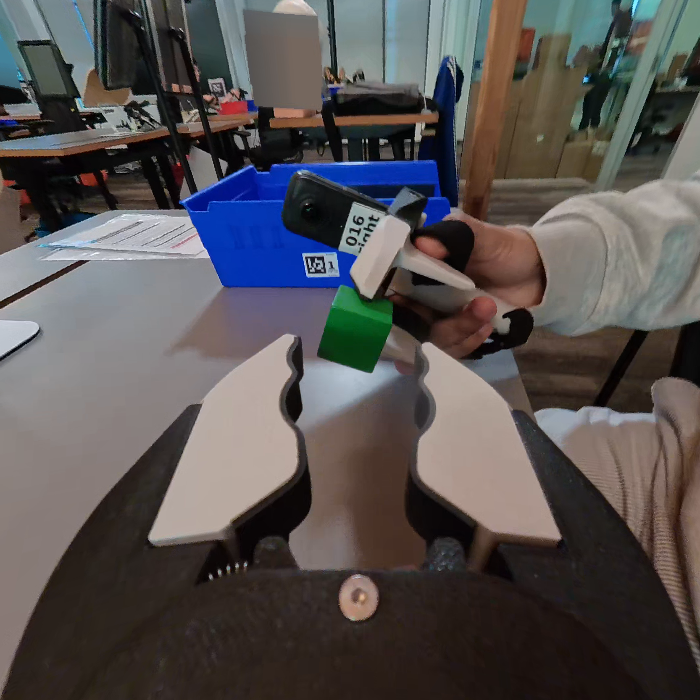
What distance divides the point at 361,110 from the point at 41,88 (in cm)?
264.5

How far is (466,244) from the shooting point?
194 millimetres

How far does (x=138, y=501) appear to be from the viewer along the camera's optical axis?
2.70 inches

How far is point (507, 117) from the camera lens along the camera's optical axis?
3737 mm

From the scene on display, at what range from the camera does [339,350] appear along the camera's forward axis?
5.50 inches

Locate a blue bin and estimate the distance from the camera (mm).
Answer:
(258, 234), 383 mm

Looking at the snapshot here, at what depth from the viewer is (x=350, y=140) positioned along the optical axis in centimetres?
164.8

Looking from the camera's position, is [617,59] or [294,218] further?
[617,59]

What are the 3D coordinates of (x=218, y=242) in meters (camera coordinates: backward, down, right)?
(-0.397, -0.120, -0.147)

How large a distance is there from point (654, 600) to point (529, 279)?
9.23 inches

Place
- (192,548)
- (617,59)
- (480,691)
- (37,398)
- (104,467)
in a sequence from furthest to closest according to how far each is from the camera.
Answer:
(617,59) > (37,398) > (104,467) > (192,548) > (480,691)

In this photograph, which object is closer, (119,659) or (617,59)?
(119,659)

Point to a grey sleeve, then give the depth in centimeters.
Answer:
(638,261), 25.6 centimeters

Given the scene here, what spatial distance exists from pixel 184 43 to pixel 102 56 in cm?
44.6

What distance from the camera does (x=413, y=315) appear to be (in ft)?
0.73

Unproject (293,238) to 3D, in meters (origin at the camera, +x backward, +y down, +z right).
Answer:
(-0.381, -0.121, -0.060)

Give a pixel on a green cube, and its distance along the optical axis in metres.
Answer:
(356,328), 0.134 metres

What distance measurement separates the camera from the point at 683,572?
0.20 m

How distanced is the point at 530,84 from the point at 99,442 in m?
4.85

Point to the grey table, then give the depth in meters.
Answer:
(114, 356), 0.333 meters

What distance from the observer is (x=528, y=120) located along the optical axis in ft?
12.22
